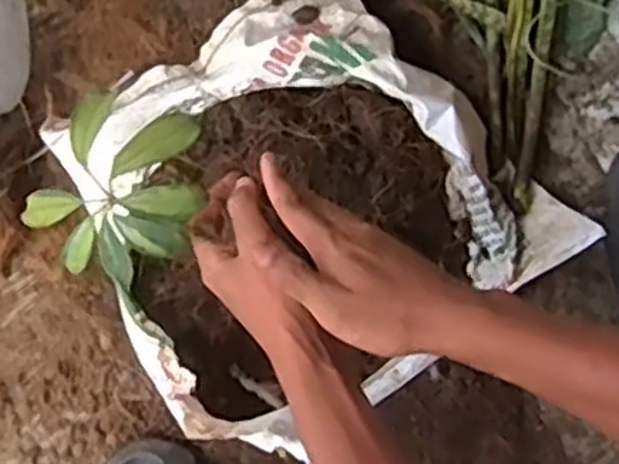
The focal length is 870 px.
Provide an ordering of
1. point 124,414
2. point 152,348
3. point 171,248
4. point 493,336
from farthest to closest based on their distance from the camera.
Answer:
point 124,414
point 152,348
point 171,248
point 493,336

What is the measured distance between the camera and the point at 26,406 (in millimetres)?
809

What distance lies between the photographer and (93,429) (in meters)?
0.799

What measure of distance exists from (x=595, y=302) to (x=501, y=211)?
124mm

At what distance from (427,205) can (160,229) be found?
1.075 ft

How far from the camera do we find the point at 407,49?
894 mm

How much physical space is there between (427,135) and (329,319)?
14.32 inches

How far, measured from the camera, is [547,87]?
0.864 metres

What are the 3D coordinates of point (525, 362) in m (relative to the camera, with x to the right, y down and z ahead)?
(0.120, 0.073, 0.478)

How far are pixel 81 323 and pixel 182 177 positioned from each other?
0.166m

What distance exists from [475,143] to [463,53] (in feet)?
0.347

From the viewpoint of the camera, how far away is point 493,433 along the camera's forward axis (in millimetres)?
763

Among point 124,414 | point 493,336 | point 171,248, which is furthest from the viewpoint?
point 124,414

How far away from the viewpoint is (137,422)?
800 millimetres

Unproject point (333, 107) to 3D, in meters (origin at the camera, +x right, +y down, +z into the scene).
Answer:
(0.023, -0.119, 0.825)

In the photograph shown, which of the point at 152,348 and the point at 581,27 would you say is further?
the point at 581,27

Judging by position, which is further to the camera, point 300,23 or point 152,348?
point 300,23

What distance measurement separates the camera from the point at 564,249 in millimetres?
778

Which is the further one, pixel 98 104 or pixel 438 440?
pixel 438 440

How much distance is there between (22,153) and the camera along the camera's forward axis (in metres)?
0.873

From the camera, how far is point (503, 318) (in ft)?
1.588

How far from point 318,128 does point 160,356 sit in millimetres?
260

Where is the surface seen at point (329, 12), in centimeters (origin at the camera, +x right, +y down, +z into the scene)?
(1.9, -21.1, 83.2)
